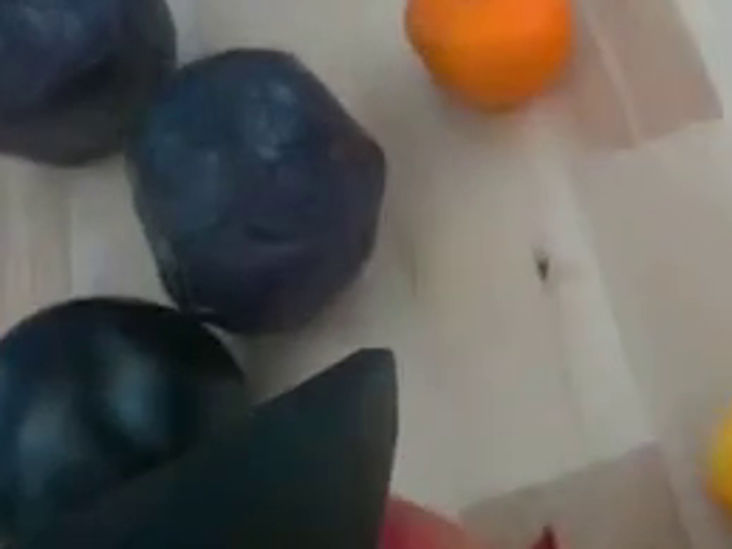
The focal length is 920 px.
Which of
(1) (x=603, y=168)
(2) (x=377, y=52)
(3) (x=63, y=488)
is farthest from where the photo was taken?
(2) (x=377, y=52)

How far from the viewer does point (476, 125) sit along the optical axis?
9.50 inches

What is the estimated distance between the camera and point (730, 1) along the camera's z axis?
0.229m

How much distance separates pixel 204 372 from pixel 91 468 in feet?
0.093

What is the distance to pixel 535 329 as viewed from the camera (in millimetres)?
215

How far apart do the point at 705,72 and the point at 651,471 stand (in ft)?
0.340

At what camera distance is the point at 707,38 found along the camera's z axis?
8.97 inches

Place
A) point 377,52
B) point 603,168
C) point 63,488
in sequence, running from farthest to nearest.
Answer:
point 377,52
point 603,168
point 63,488

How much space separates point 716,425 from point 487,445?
0.052 m

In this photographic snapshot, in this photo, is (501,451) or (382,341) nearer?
(501,451)

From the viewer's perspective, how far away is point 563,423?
0.205 metres

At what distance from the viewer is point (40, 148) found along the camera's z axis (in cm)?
25.4

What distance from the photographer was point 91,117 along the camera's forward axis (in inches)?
9.77

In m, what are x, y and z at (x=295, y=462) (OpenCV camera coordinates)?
(-0.005, 0.015, 0.079)

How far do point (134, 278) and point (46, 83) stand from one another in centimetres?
5.4

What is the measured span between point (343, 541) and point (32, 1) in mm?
187

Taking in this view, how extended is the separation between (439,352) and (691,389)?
6.0 cm

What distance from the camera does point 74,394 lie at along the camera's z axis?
0.196 m

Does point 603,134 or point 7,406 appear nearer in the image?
point 7,406

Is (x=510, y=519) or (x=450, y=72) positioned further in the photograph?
(x=450, y=72)

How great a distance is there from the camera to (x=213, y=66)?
8.13 inches

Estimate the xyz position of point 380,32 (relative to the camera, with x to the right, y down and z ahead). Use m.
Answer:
(0.005, -0.069, 0.264)

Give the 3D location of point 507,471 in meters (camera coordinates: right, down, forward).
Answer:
(0.032, 0.044, 0.206)
